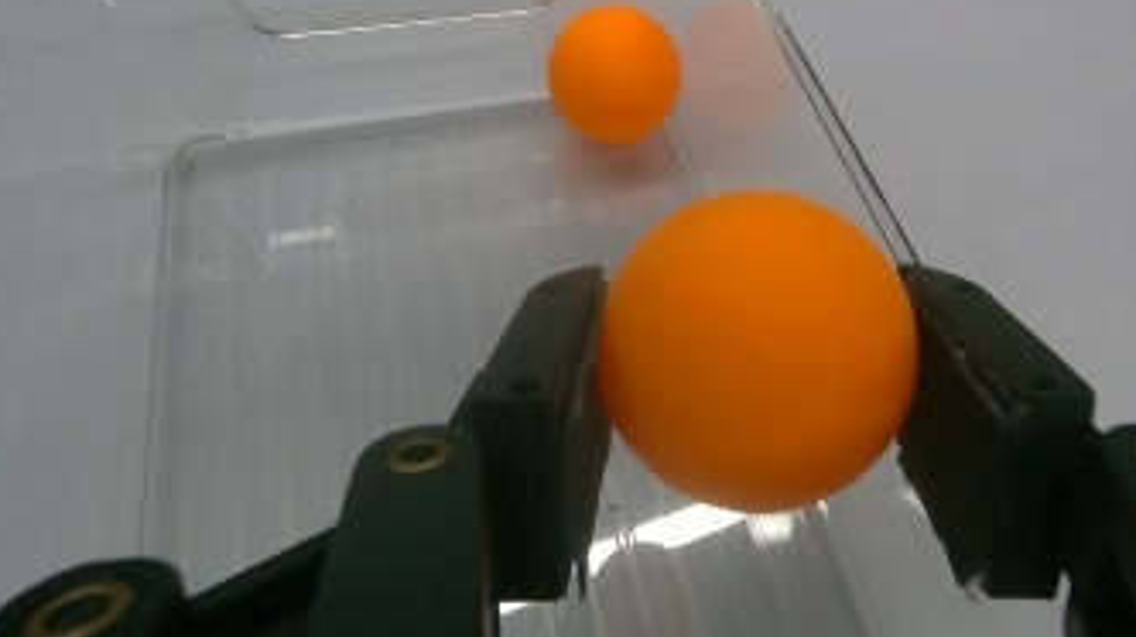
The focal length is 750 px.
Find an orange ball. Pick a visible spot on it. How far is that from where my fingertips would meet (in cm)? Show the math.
Where the fingertips would meet: at (741, 330), depth ≈ 11.4 cm
Orange ball: at (761, 337), depth ≈ 7.2 cm
Ahead = object depth - fingertip depth = 7.2 - 11.4 = -4.2 cm
Right of the fingertips ≈ -0.2 cm
Down from the fingertips ≈ -0.2 cm
Straight-line distance = √(ahead² + right² + down²) = √((-4.2)² + (-0.2)² + (-0.2)²) = 4.2 cm
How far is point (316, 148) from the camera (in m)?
0.231
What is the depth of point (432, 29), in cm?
26.5
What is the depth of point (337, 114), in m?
0.240
